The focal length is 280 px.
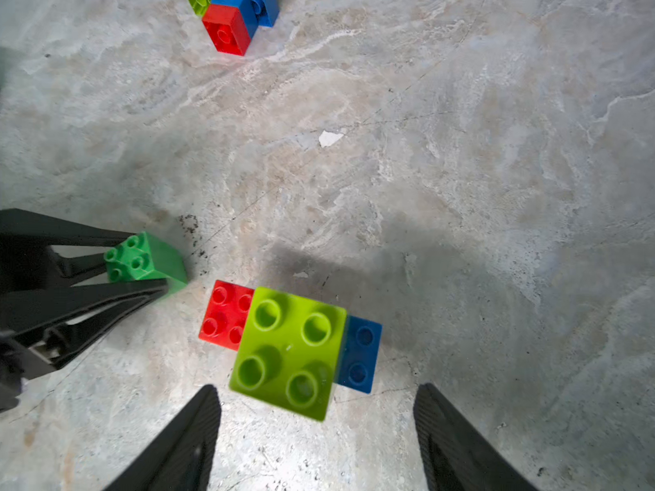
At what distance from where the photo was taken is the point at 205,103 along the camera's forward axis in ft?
0.871

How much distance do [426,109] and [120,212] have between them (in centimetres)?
28.7

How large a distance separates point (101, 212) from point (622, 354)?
410 millimetres

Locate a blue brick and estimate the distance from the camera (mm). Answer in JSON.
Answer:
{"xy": [360, 353], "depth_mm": 141}

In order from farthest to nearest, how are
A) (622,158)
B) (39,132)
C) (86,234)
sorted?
(39,132) > (622,158) > (86,234)

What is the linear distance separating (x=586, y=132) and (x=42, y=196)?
0.483m

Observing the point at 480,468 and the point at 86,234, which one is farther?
the point at 86,234

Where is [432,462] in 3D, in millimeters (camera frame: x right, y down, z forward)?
(31, 62, 87)

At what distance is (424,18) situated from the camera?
0.870 feet

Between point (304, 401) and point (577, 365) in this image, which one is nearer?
point (304, 401)

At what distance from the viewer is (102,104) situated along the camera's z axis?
280 millimetres

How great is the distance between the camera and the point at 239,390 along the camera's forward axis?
83 mm

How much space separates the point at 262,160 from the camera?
24.3 cm

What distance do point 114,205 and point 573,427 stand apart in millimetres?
379

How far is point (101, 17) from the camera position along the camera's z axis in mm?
315

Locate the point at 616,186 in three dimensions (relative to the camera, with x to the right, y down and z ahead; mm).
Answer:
(206, -40, 210)

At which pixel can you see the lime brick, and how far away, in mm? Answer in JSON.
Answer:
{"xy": [288, 353], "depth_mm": 86}

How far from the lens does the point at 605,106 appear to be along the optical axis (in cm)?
22.7

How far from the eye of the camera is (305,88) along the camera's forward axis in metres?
0.258
